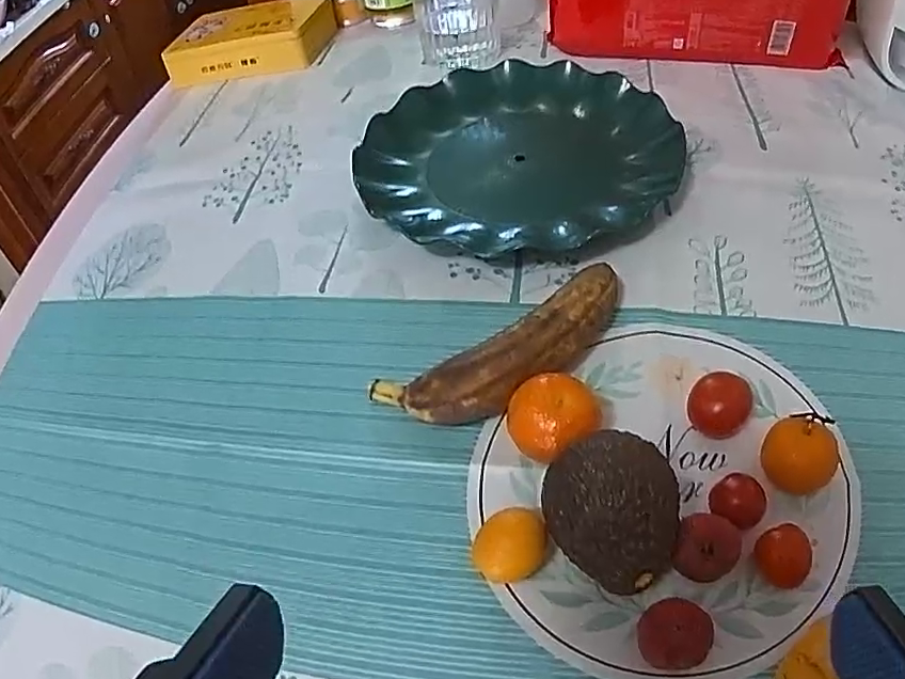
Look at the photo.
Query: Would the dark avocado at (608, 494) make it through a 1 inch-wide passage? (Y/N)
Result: N
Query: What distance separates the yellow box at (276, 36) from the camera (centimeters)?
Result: Depth: 54.9 centimeters.
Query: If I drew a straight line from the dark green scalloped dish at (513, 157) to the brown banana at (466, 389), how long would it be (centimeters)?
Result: My estimate is 22.3 centimeters.
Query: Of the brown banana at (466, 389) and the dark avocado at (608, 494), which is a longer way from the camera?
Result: The brown banana is farther.
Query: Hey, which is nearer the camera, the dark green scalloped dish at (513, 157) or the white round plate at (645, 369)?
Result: Going with the white round plate.
